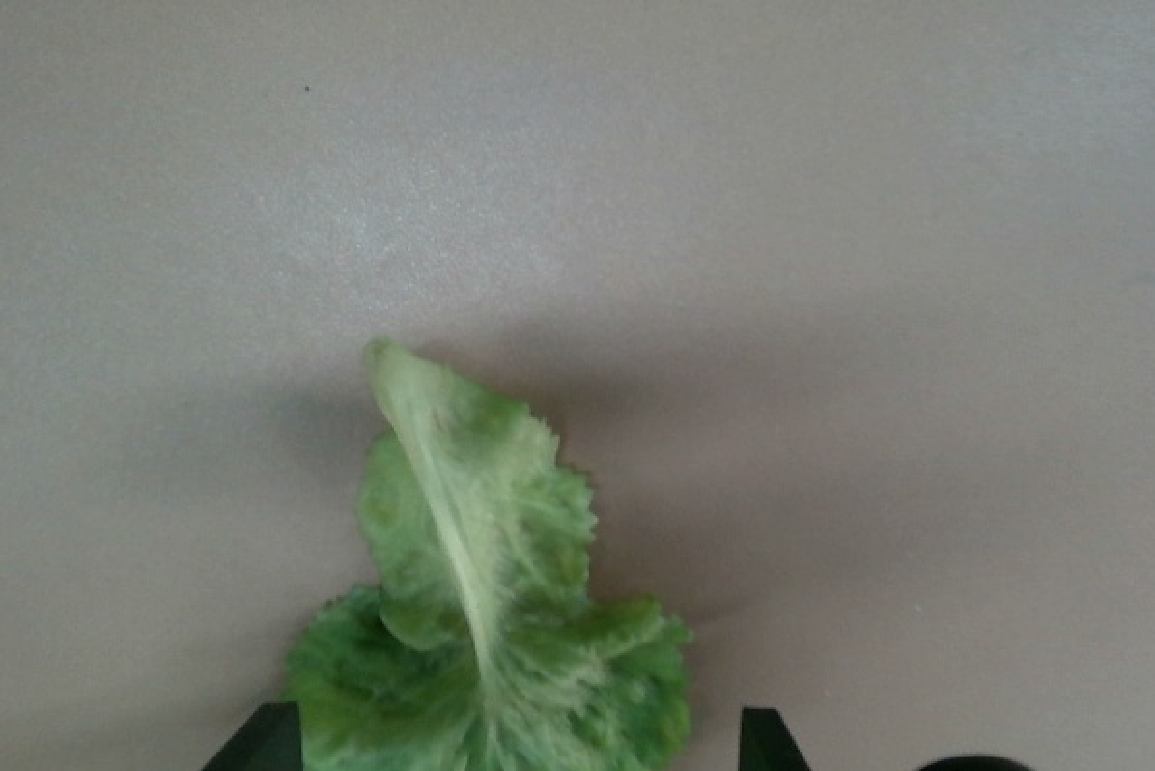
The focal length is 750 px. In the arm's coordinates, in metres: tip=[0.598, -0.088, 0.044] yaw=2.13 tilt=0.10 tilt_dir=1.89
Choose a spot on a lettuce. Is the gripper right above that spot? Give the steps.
Lettuce: at (491, 713)
Spot straight below the gripper: (522, 661)
Error right in the picture ~ -0.008 m
Error up in the picture ~ -0.015 m
Picture right, in the arm's axes = (cos(yaw), sin(yaw)) = (cos(2.13), sin(2.13)) = (-0.531, 0.848)
Picture up, in the arm's axes = (-sin(yaw), cos(yaw)) = (-0.848, -0.531)
Move = error right * picture right + error up * picture up = -0.008 * (-0.531, 0.848) + (-0.015) * (-0.848, -0.531) = (0.017, 0.001) m
Goal = tip + move = (0.598, -0.088) + (0.017, 0.001) = (0.615, -0.087) m
Length of the move = sqrt(0.017**2 + 0.001**2) = 0.017 m
Lined up (within 0.02 m)? 0.017 < 0.02, so yes
